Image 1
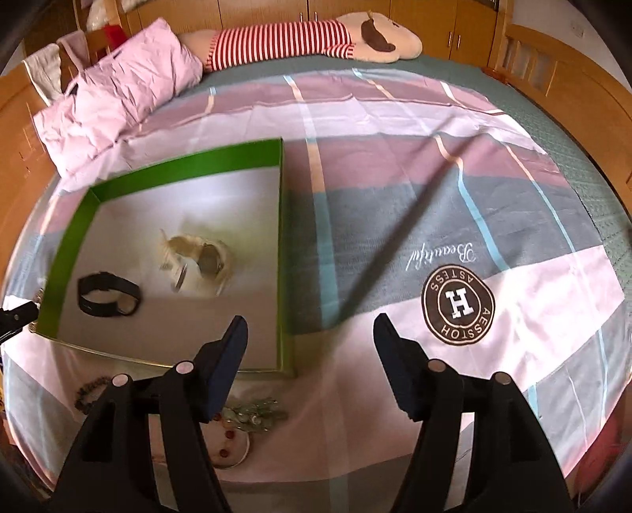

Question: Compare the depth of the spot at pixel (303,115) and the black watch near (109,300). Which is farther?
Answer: the spot at pixel (303,115)

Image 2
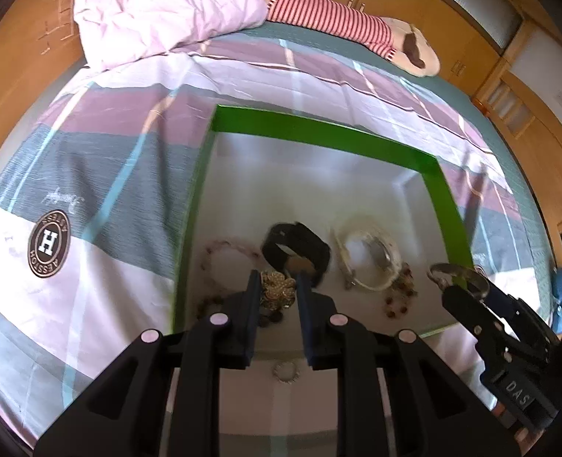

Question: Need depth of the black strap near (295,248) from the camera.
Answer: roughly 15.7 centimetres

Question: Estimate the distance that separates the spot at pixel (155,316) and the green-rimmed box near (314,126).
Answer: roughly 23.6 centimetres

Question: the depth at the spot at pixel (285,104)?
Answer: roughly 32.9 centimetres

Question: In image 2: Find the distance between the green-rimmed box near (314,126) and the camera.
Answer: roughly 21.5 centimetres

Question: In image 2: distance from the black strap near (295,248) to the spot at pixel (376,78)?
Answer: roughly 58.6 centimetres

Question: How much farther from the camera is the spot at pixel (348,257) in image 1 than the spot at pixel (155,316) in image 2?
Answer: 6.5 centimetres

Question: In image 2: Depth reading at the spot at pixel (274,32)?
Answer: roughly 51.9 centimetres

